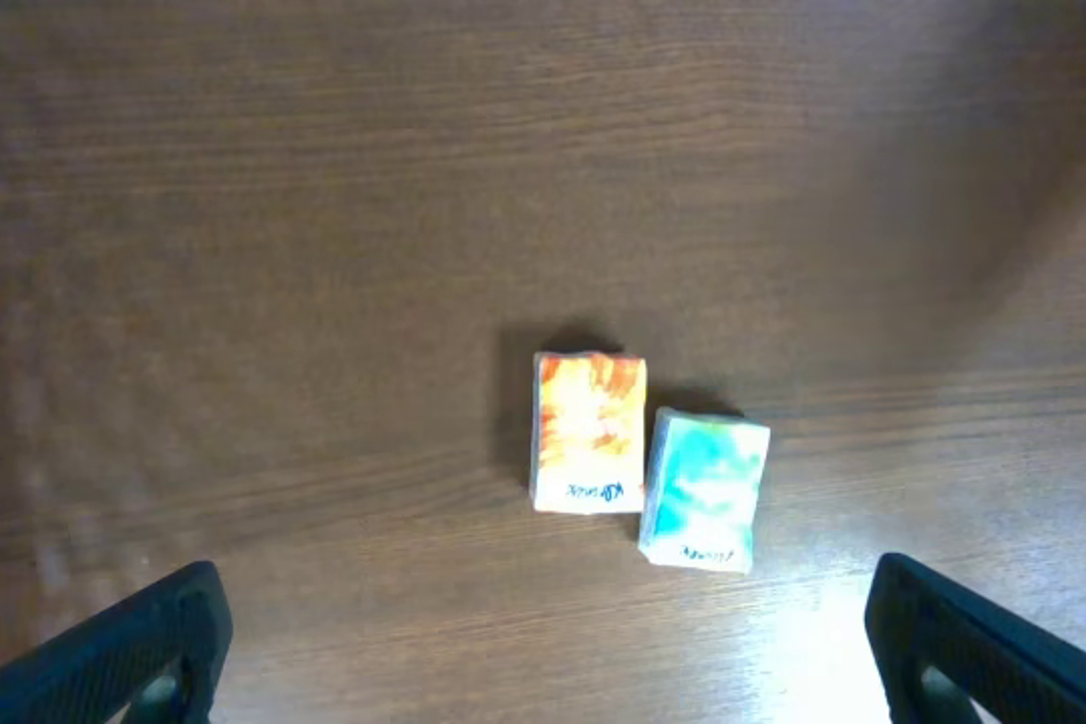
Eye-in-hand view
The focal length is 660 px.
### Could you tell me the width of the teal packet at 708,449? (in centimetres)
Around 5.4 cm.

